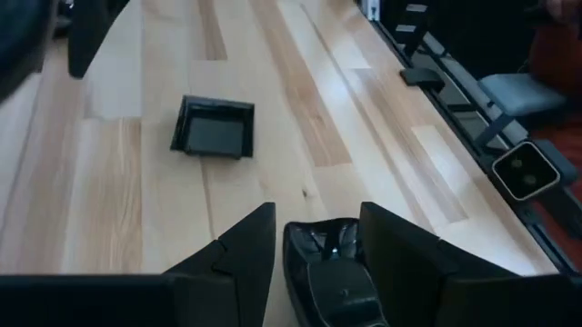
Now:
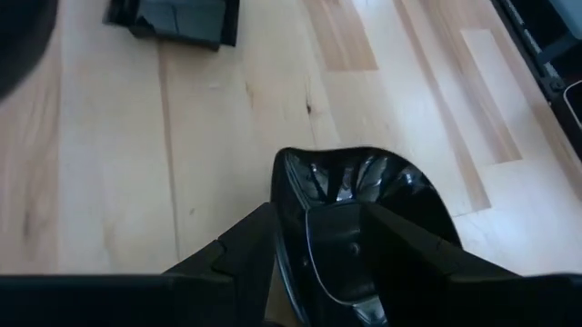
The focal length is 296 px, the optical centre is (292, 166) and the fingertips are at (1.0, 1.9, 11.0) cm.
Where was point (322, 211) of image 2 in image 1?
[320, 265]
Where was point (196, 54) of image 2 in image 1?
[225, 163]
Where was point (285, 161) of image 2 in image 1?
[291, 231]
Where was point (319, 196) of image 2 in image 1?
[319, 252]
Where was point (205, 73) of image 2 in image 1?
[232, 175]
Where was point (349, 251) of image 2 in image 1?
[341, 295]
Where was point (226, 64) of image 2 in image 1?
[246, 168]
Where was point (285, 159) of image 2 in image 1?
[291, 230]
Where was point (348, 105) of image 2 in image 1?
[332, 189]
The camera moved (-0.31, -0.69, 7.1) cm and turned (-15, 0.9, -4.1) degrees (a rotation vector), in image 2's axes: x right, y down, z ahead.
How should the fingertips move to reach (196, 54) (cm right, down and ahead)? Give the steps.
In image 1: (225, 163)
Lens distortion: small
Without the rotation = (225, 163) rotated by (15, -0.9, 4.1) degrees = (221, 78)
Parallax in x = 221 - 196 = 25 px
Pixels from centre = 221 - 292 = -71 px
Depth = (focal length * move right - pixels from centre * move ahead) / parallax = (296 * (-0.31) - (-71) * 7.1) / 25 = (-91.76 - (-504.1)) / 25 = 412.34 / 25 = 16.5 cm
Right of the camera = (x - centre x) * depth / focal length = (196 - 292) * 16.5 / 296 = -5.4 cm
Down from the camera = (y - centre y) * depth / focal length = (54 - 166) * 16.5 / 296 = -6.2 cm
Offset = (right, down, depth) - fingertips = (-5.4, -6.2, 16.5) - (1.0, 1.9, 11.0) = (-6.4, -8.1, 5.5) cm
Is that point where the fingertips would close? no
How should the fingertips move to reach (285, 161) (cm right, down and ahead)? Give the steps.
In image 1: (291, 231)
Lens distortion: small
Without the rotation = (291, 231) rotated by (15, -0.9, 4.1) degrees = (285, 152)
Parallax in y = 152 - 161 = -9 px, too small to triangulate
Estimated depth ~ 12.6 cm
Right of the camera = (x - centre x) * depth / focal length = (285 - 292) * 12.6 / 296 = -0.3 cm
Down from the camera = (y - centre y) * depth / focal length = (161 - 166) * 12.6 / 296 = -0.2 cm
Offset = (right, down, depth) - fingertips = (-0.3, -0.2, 12.6) - (1.0, 1.9, 11.0) = (-1.3, -2.1, 1.6) cm
Is that point where the fingertips would close? no
